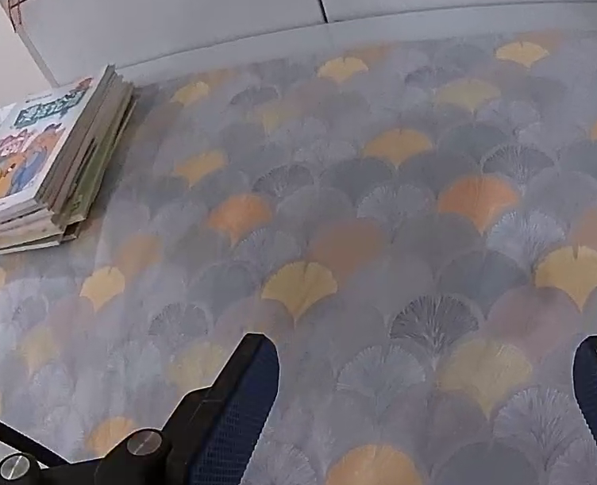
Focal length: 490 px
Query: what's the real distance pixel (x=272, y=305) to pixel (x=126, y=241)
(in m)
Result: about 0.171 m
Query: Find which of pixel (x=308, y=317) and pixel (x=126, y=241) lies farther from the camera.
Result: pixel (x=126, y=241)
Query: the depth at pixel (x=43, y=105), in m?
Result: about 0.535 m
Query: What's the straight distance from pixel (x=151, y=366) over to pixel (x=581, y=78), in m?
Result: about 0.445 m
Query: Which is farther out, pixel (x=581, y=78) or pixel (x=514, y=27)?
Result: pixel (x=514, y=27)
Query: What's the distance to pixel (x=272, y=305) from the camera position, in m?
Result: about 0.342 m
